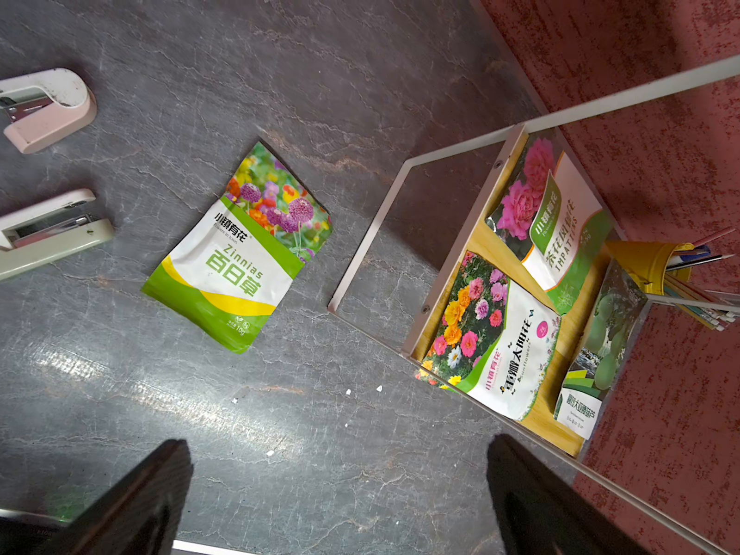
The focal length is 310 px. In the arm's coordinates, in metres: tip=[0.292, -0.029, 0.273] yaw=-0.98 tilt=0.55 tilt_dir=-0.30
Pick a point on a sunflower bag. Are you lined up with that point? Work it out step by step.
Sunflower bag: pixel (222, 278)
Where the gripper would land: (232, 295)
Gap right in the picture ≈ -0.009 m
Gap up in the picture ≈ 0.018 m
Picture right, in the arm's axes = (cos(yaw), sin(yaw)) = (cos(-0.98), sin(-0.98)) = (0.557, -0.830)
Picture up, in the arm's axes = (-sin(yaw), cos(yaw)) = (0.830, 0.557)
Move = gap right × picture right + gap up × picture up = -0.009 × (0.557, -0.830) + 0.018 × (0.830, 0.557) = (0.010, 0.017) m
Target = tip + move = (0.292, -0.029) + (0.010, 0.017) = (0.302, -0.012) m
Length of the move = √(0.010² + 0.017²) = 0.01972 m
Lined up (within 0.02 m)? 0.01972 < 0.02, so yes
